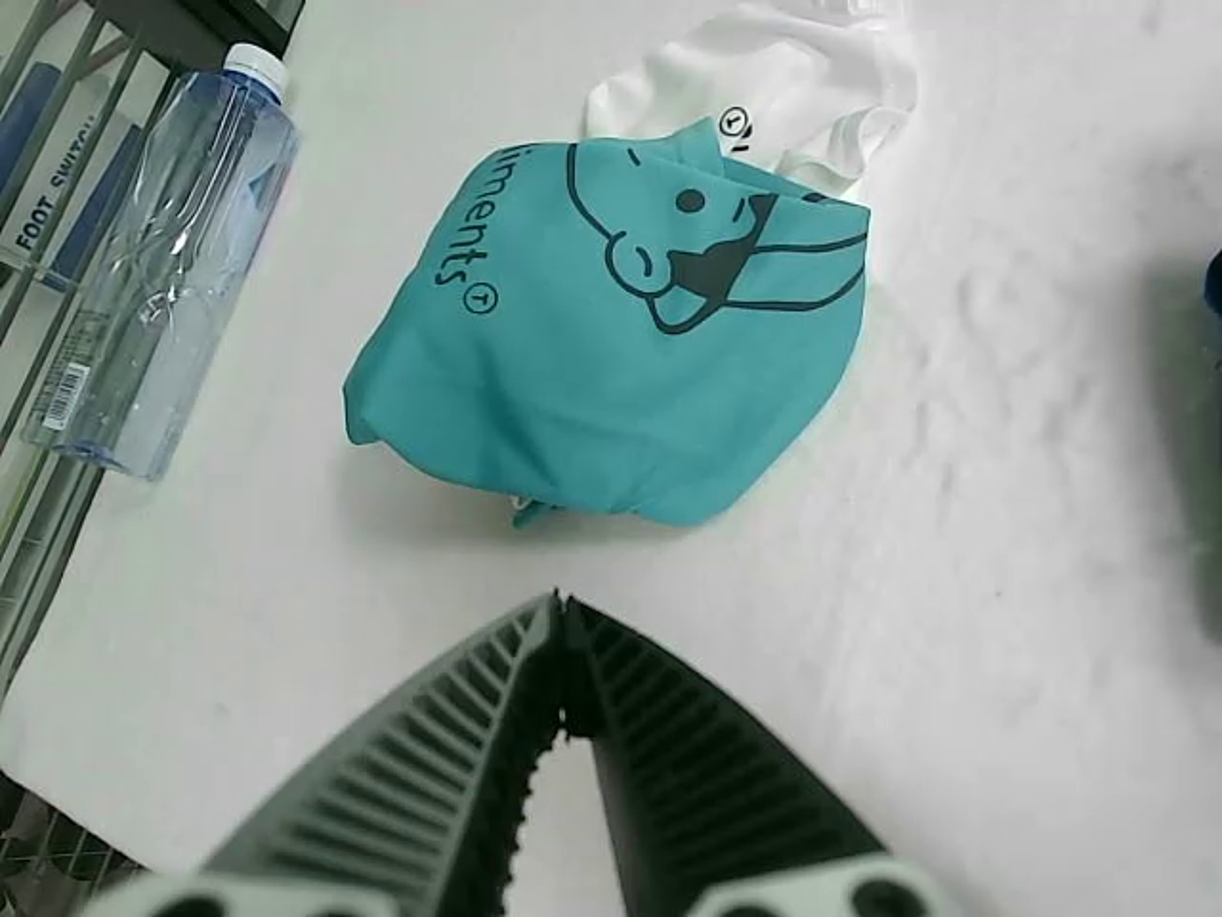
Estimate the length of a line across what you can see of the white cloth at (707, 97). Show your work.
Physical span: about 13.8 cm
Edge pixels: (590, 97), (915, 97)
Span in pixels = 915 - 590 = 325 px
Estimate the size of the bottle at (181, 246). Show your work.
Physical span: about 23.5 cm
Edge pixels: (89, 461), (265, 52)
Span in pixels = sqrt((265 - 89)^2 + (461 - 52)^2) = 445 px
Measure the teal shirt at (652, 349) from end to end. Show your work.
Physical span: about 15.6 cm
Edge pixels: (436, 229), (798, 431)
Span in pixels = sqrt((798 - 436)^2 + (431 - 229)^2) = 415 px
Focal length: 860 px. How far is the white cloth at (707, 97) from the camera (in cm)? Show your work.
Distance from the camera = focal length * physical span / span in pixels = 860 * 13.8 / 325 = 36.5 cm
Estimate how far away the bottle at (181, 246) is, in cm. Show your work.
Distance from the camera = focal length * physical span / span in pixels = 860 * 23.5 / 445 = 45.4 cm
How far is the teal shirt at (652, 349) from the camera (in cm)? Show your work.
Distance from the camera = focal length * physical span / span in pixels = 860 * 15.6 / 415 = 32.3 cm
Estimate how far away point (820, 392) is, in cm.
29.7
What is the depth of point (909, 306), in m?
0.301
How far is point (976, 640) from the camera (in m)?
0.258
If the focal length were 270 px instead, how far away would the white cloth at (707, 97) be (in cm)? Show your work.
Distance from the camera = focal length * physical span / span in pixels = 270 * 13.8 / 325 = 11.5 cm
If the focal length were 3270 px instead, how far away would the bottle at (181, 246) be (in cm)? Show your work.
Distance from the camera = focal length * physical span / span in pixels = 3270 * 23.5 / 445 = 172.7 cm
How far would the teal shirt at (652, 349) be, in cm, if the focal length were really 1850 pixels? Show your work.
Distance from the camera = focal length * physical span / span in pixels = 1850 * 15.6 / 415 = 69.5 cm
